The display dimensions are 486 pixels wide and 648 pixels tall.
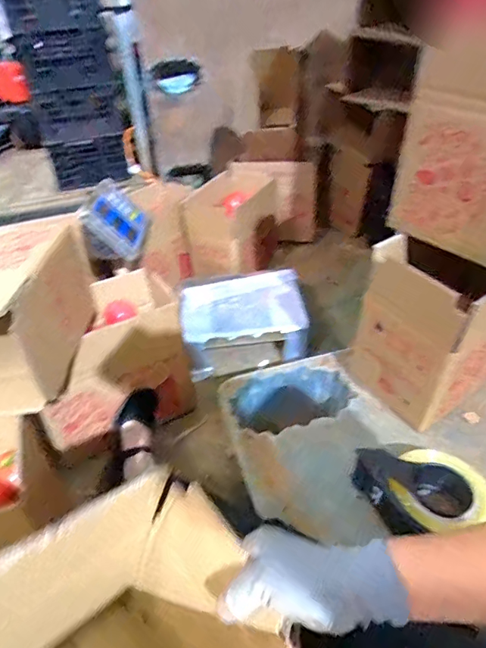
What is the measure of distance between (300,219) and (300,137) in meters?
0.300

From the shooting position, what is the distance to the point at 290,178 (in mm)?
1502

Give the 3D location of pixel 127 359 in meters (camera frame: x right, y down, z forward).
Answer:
(-0.219, 0.067, 0.828)

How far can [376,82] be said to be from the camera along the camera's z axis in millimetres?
1322

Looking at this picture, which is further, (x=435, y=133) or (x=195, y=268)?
(x=195, y=268)

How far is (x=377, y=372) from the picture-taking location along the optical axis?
0.745 m

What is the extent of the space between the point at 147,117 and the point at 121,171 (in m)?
0.483

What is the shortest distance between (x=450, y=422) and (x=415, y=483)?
166 millimetres

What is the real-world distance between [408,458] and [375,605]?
1.194 feet

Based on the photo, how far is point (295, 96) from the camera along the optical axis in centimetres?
144.9

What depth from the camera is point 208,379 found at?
105.6 centimetres

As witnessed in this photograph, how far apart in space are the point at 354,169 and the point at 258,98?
0.422m

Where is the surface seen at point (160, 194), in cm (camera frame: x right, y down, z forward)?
(-23.6, -37.1, 125.9)

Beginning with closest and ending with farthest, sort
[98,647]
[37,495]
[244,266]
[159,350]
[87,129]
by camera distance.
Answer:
[98,647]
[37,495]
[159,350]
[244,266]
[87,129]

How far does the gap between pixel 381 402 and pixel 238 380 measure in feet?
0.882

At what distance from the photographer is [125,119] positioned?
2.267m

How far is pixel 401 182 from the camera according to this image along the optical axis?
2.100 ft

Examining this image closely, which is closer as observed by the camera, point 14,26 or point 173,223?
point 173,223

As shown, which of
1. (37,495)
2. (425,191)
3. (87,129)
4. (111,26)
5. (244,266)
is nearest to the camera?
(37,495)

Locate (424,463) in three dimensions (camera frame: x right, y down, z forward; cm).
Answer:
(25.5, 19.6, 61.5)

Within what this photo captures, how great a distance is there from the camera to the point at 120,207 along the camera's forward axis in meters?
1.020

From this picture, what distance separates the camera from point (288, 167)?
59.17 inches

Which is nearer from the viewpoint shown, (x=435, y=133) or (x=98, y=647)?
(x=98, y=647)
